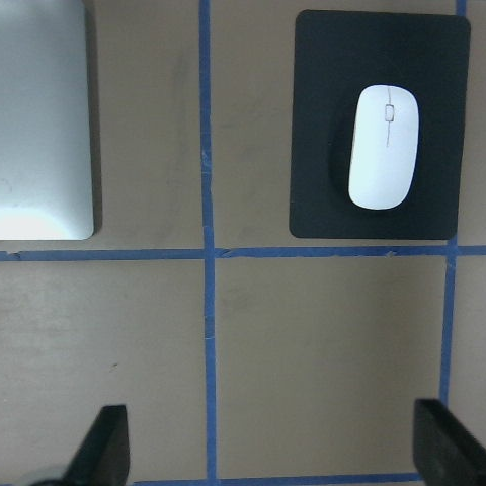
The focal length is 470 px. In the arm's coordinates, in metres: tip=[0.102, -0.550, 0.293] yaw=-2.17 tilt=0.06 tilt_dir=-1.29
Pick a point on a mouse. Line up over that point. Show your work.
Mouse: at (387, 118)
Where the gripper would land: (234, 283)
Offset right in the picture ≈ 0.138 m
Offset up in the picture ≈ 0.150 m
Picture right, in the arm's axes = (cos(yaw), sin(yaw)) = (cos(-2.17), sin(-2.17)) = (-0.564, -0.826)
Picture up, in the arm's axes = (-sin(yaw), cos(yaw)) = (0.826, -0.564)
Move = offset right × picture right + offset up × picture up = 0.138 × (-0.564, -0.826) + 0.150 × (0.826, -0.564) = (0.046, -0.199) m
New position = tip + move = (0.102, -0.550) + (0.046, -0.199) = (0.148, -0.749) m
Length of the move = √(0.046² + (-0.199)²) = 0.204 m
Already lined up (within 0.02 m)? 0.204 ≥ 0.02, so no
